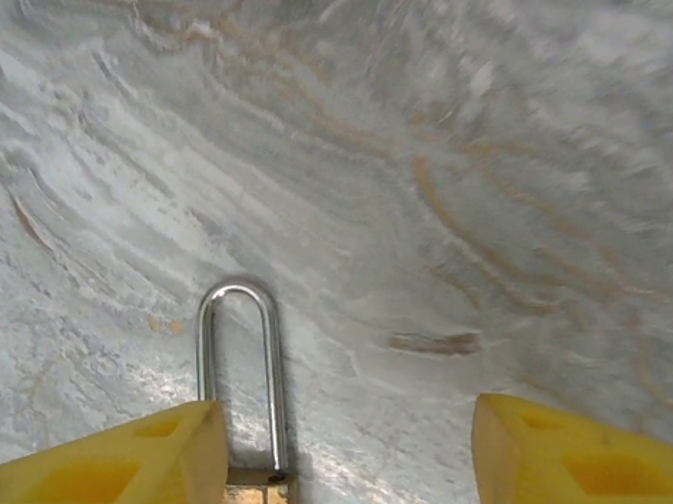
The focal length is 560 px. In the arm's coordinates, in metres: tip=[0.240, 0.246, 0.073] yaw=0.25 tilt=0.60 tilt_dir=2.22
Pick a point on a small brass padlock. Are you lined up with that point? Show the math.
Small brass padlock: pixel (261, 496)
Spot straight below the gripper: (406, 364)
Gap right in the image ≈ -0.036 m
Gap up in the image ≈ -0.032 m
Image right, in the arm's axes = (cos(yaw), sin(yaw)) = (cos(0.25), sin(0.25)) = (0.969, 0.247)
Image up, in the arm's axes = (-sin(yaw), cos(yaw)) = (-0.247, 0.969)
Move = gap right * image right + gap up * image up = -0.036 * (0.969, 0.247) + (-0.032) * (-0.247, 0.969) = (-0.027, -0.040) m
New position = tip + move = (0.240, 0.246) + (-0.027, -0.040) = (0.213, 0.206) m
Length of the move = sqrt((-0.027)^2 + (-0.040)^2) = 0.048 m
Lined up (within 0.02 m)? 0.048 >= 0.02, so no
